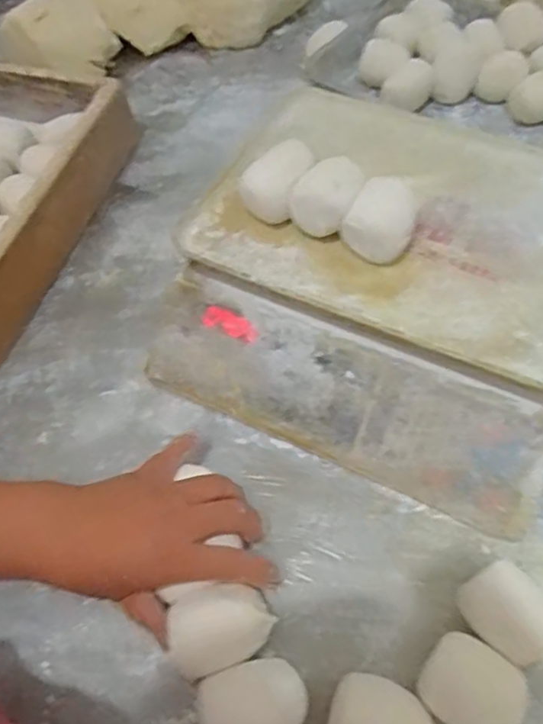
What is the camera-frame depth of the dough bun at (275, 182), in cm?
48.1
